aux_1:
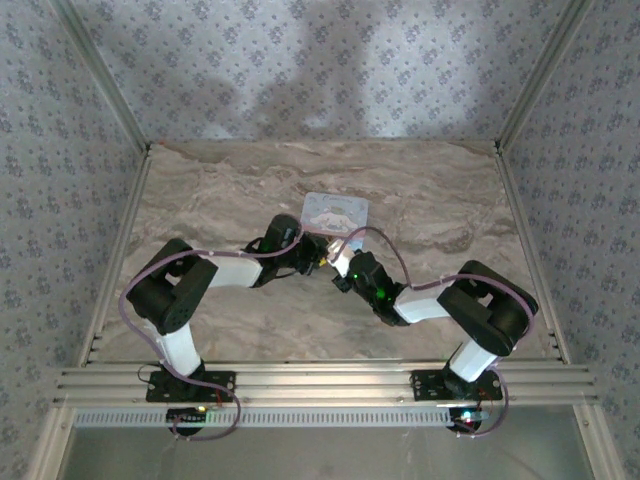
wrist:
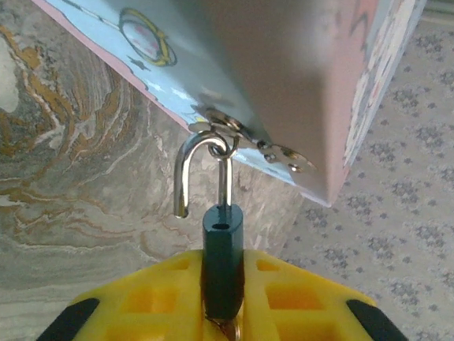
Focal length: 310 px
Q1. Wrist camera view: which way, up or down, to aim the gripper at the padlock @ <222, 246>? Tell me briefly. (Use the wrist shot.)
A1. Direction: up.

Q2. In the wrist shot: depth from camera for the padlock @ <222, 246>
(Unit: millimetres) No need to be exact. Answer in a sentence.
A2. The camera is 77 mm from the padlock @ <222, 246>.

